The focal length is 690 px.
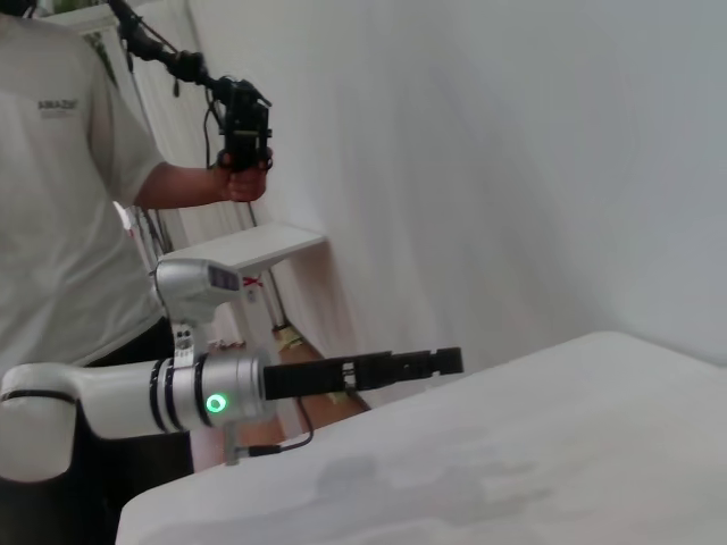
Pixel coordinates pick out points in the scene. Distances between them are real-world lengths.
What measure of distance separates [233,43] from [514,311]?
5.576 feet

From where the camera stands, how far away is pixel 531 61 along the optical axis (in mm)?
856

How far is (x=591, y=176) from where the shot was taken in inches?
32.26

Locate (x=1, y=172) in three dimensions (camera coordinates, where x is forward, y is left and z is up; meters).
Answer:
(1.010, 0.537, 0.149)

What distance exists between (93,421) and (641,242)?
588mm

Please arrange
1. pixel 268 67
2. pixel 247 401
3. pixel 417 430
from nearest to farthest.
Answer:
pixel 247 401 → pixel 417 430 → pixel 268 67

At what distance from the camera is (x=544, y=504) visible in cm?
57.6

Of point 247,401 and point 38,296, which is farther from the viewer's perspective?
point 38,296

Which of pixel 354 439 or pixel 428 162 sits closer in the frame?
pixel 354 439

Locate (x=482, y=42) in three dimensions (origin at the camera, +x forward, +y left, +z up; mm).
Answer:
(943, -151, 316)

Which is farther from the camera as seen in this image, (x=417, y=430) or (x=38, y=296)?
(x=38, y=296)

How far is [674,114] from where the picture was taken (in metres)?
0.675

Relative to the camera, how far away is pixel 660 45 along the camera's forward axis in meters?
0.663

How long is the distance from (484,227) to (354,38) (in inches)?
20.19

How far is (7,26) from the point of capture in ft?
3.387

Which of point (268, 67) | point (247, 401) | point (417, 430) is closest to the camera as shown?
point (247, 401)

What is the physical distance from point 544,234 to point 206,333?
544mm

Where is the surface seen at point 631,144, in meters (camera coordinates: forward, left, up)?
(0.742, -0.278, 0.139)

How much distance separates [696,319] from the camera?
732 mm

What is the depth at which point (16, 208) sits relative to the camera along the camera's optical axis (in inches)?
40.53

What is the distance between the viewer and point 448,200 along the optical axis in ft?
3.916

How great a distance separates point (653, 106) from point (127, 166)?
84.8 cm

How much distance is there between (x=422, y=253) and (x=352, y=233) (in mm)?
439
